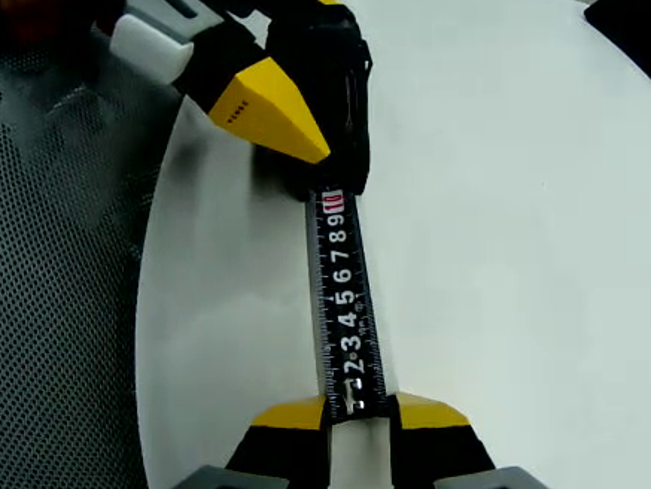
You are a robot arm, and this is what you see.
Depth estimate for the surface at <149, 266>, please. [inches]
roughly 6.6 inches
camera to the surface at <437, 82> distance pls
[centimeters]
roughly 20.4 centimeters
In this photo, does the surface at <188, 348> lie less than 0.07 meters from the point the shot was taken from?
nope
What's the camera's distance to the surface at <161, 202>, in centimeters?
roughly 18.8 centimeters
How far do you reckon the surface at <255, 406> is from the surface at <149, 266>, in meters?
roughly 0.102 meters
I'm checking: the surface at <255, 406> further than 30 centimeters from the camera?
nope
